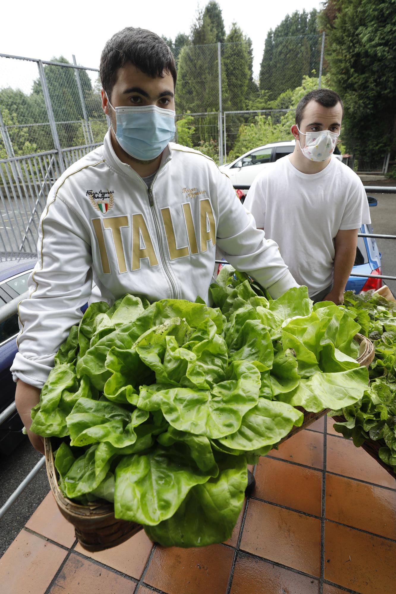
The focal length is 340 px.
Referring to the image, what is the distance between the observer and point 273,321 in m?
1.20

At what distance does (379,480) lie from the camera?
1919 millimetres

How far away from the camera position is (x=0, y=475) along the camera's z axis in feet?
9.53

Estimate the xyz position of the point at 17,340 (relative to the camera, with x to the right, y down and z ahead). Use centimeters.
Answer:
(-61, 15, 116)

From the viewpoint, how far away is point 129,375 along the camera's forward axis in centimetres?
103

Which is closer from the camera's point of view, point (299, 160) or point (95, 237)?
point (95, 237)

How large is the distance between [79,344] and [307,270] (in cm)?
156

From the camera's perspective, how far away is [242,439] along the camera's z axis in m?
0.84

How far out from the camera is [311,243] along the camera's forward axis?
7.08 ft

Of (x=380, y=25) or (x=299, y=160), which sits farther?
(x=380, y=25)

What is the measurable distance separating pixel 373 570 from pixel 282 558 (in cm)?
40

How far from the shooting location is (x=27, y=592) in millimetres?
1592

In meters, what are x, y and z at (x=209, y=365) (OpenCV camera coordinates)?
(0.03, 0.20, 1.01)

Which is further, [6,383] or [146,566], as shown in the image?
[6,383]

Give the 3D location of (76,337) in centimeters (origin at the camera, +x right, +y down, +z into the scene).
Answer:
(-41, 14, 117)

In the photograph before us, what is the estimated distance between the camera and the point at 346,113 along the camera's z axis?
14.1 m

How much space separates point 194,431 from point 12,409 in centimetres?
101

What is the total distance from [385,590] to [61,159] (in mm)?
7667

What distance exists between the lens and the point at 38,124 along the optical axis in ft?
22.1

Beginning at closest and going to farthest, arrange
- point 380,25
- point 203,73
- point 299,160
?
point 299,160 → point 380,25 → point 203,73

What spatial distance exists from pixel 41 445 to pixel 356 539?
5.07 feet

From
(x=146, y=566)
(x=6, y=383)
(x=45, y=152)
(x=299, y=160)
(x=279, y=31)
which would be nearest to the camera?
(x=146, y=566)

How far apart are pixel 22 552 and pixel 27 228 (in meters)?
5.63
